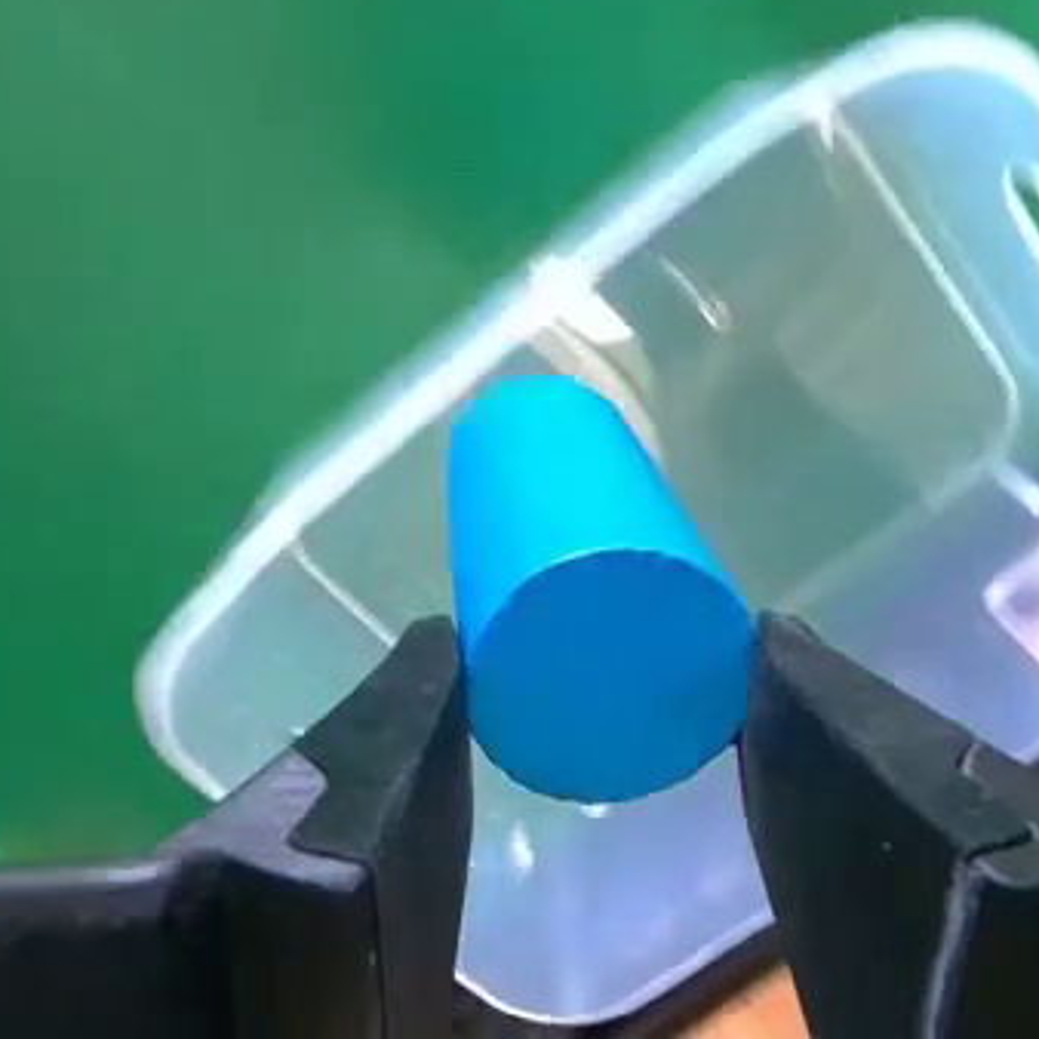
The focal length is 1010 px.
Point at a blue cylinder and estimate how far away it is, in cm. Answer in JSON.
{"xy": [607, 622], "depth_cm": 9.6}
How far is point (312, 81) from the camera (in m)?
0.224
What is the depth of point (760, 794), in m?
0.093
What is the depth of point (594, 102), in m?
0.228
